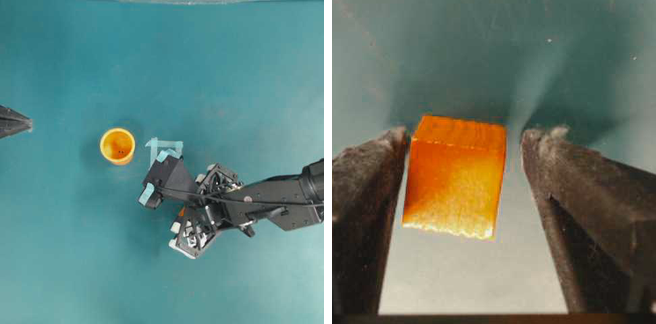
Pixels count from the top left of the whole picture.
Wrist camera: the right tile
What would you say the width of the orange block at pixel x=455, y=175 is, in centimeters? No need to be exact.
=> 3
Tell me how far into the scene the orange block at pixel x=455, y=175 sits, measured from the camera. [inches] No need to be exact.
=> 6
